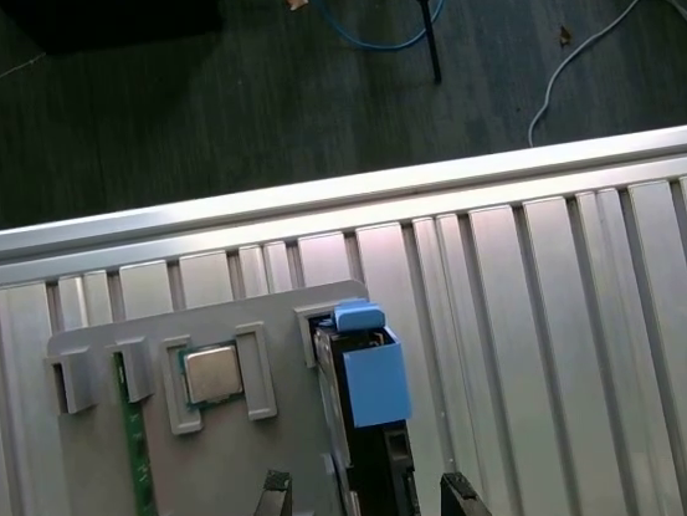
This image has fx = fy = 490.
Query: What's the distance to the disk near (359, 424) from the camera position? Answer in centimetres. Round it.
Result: 16 centimetres
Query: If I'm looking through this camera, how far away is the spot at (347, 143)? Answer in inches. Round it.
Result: 46 inches
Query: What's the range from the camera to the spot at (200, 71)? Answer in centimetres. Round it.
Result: 117 centimetres
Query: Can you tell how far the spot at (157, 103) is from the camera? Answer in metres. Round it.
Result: 1.15 metres
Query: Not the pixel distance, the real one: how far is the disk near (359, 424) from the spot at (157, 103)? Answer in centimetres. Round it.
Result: 116 centimetres
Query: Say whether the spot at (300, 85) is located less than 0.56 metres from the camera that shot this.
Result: no
